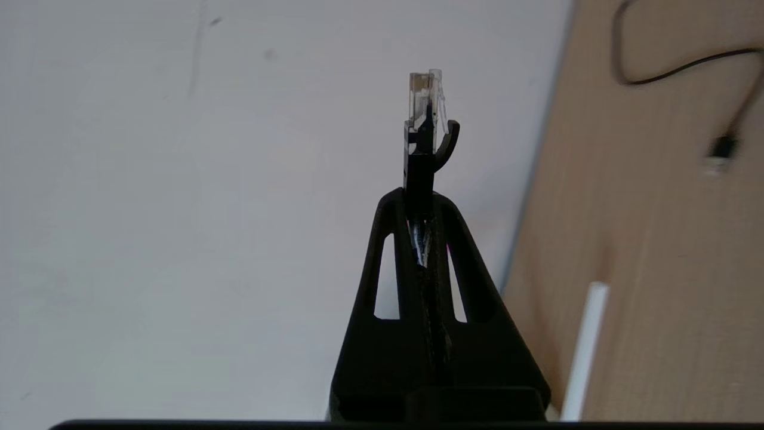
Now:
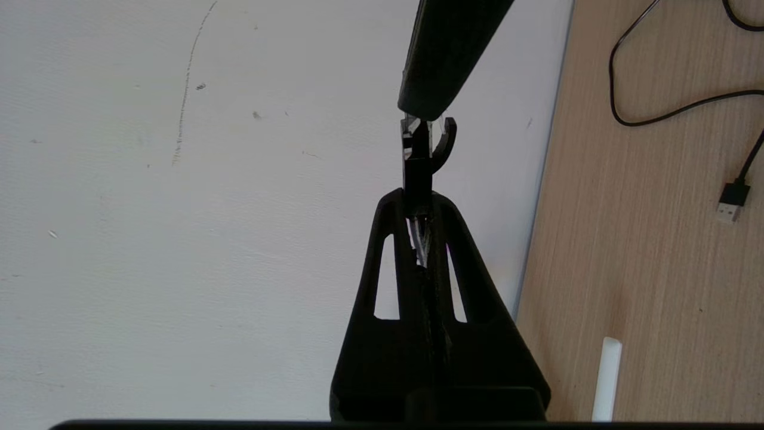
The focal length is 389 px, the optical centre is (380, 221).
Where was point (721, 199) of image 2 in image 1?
[709, 154]
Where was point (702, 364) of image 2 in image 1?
[679, 304]
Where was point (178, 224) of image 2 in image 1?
[193, 158]
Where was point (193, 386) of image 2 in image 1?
[207, 313]
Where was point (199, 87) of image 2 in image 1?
[214, 21]
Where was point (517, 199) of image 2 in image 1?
[517, 155]
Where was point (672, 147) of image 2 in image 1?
[669, 104]
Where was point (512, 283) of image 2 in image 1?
[507, 235]
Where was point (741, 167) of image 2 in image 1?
[730, 123]
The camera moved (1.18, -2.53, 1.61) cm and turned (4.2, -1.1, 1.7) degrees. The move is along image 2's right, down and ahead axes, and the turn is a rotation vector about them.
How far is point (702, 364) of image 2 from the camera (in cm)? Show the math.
Same point in image 1: (679, 304)
Lens distortion: small
With the camera's turn undone = (679, 304) rotated by (-4.2, 1.1, -1.7) degrees = (699, 326)
Shift in y = 326 − 364 = -38 px
Pixels from centre = 326 − 221 = 105 px
Depth = (focal length × move down − pixels from centre × move ahead) / shift = (389 × (-2.53) − 105 × 1.61) / (-38) = (-984.17 − 169.05) / (-38) = -1153.22 / (-38) = 30.3 cm
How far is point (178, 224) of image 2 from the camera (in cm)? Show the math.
Same point in image 1: (193, 158)
Lens distortion: small
With the camera's turn undone = (193, 158) rotated by (-4.2, 1.1, -1.7) degrees = (202, 193)
Shift in y = 193 − 224 = -31 px
Pixels from centre = 193 − 221 = -28 px
Depth = (focal length × move down − pixels from centre × move ahead) / shift = (389 × (-2.53) − (-28) × 1.61) / (-31) = (-984.17 − (-45.08)) / (-31) = -939.09 / (-31) = 30.3 cm
